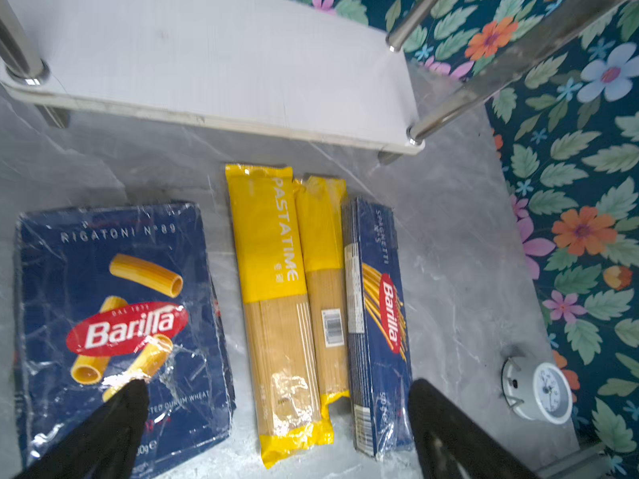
How far is pixel (300, 30) to the loose bags seen at (269, 290)? Reply in plain English.
Answer:
About 335 millimeters apart.
Guess how far pixel (564, 54) is from the lens. Reply in plain English.
Answer:
The camera is 632 millimeters from pixel (564, 54).
Give me the depth of pixel (300, 30). Reply in plain English.
Answer:
Approximately 374 millimeters.
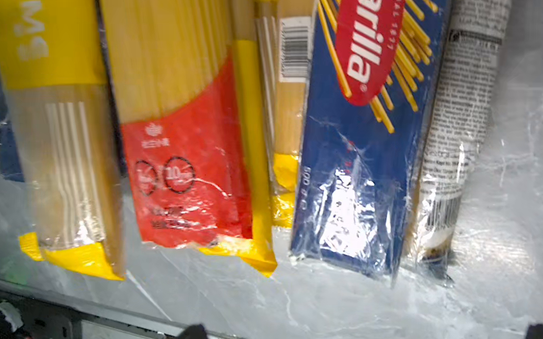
How far is pixel (399, 162) to pixel (321, 295)? Reply in plain English.
Answer:
About 155 millimeters apart.
Guess how far pixel (399, 162) is from the lens. Reply in plain English.
Answer:
The camera is 176 millimeters from pixel (399, 162).
Give me the depth of pixel (95, 22). Reply in plain English.
Answer:
Approximately 259 millimeters.
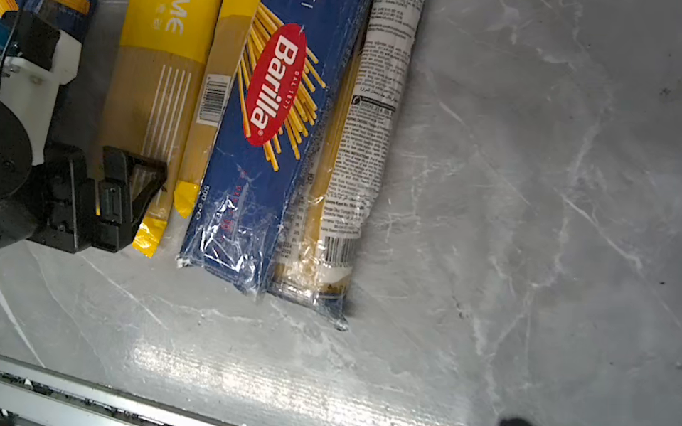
How far is the Pastatime bag seen at (168, 40) to pixel (668, 103)? Reply in plain English.
Answer:
About 356 millimeters apart.
Guess how far the Pastatime bag seen at (168, 40) is from the lens. Reply in plain English.
Answer:
The camera is 365 millimeters from the Pastatime bag seen at (168, 40).
Give me the depth of the blue bag seen at (286, 91). Reply in plain English.
Answer:
Approximately 311 millimeters.
